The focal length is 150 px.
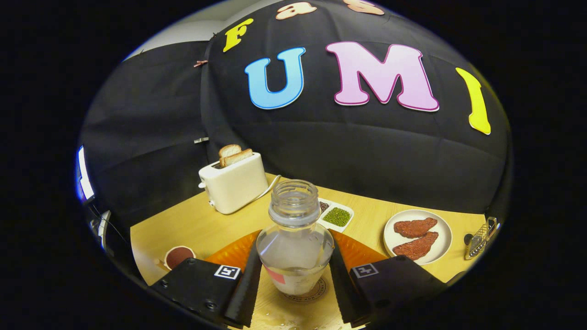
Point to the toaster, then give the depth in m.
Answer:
(234, 185), 0.447 m

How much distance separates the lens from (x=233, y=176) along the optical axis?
0.44 meters

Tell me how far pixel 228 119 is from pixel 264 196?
64.9 centimetres

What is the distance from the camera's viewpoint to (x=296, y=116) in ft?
1.79

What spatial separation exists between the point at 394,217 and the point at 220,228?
0.49 metres

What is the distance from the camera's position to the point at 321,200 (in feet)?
1.49

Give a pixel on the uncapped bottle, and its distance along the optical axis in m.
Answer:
(295, 240), 0.097 m

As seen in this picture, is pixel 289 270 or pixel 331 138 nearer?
pixel 289 270

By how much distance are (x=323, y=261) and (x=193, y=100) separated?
1.32 m

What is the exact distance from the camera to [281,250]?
95mm

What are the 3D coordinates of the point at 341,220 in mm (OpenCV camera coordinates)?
(118, 148, 364)

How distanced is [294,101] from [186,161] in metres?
0.97

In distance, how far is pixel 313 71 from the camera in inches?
16.45

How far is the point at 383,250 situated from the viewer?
0.792ft

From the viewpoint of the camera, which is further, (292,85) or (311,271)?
(292,85)

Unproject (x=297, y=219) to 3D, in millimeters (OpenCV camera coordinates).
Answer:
(0, 35, 90)

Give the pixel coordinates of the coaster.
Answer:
[316,293]

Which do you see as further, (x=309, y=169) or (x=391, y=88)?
(x=309, y=169)

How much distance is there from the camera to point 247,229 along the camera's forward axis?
36.6 centimetres

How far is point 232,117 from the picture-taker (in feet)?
2.60
